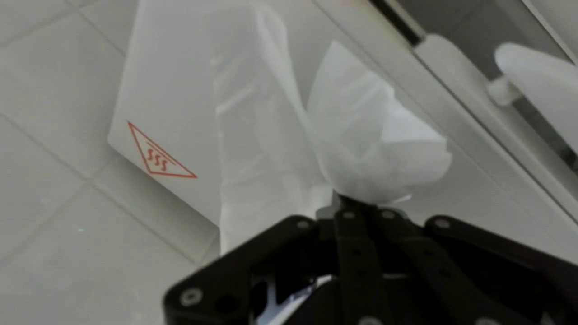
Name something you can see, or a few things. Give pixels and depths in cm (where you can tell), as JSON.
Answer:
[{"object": "red warning triangle", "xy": [158, 158], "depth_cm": 23.7}, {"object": "door handle", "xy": [541, 81], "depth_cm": 10.9}, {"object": "white napkin", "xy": [271, 149]}]

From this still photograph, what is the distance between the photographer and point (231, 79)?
0.163 meters

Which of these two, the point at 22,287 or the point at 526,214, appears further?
the point at 22,287

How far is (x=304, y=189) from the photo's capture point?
175 mm

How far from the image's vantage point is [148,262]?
0.870 ft

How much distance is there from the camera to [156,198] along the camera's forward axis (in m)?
0.283

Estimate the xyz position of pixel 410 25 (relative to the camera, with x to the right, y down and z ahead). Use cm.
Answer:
(4.1, -4.7, 11.2)

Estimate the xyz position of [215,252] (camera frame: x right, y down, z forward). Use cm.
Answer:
(-6.8, 8.0, 29.8)

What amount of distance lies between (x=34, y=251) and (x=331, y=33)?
243mm

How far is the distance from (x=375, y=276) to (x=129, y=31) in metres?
0.326

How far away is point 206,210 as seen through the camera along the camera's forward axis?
0.262m

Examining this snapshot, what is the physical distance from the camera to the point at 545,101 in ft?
0.365

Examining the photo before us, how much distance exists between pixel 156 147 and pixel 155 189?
0.070 meters

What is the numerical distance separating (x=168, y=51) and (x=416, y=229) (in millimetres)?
141

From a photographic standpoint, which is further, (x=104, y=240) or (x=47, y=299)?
(x=104, y=240)

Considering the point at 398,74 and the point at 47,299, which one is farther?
the point at 47,299

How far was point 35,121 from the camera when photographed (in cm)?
25.0

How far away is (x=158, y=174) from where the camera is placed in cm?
25.2
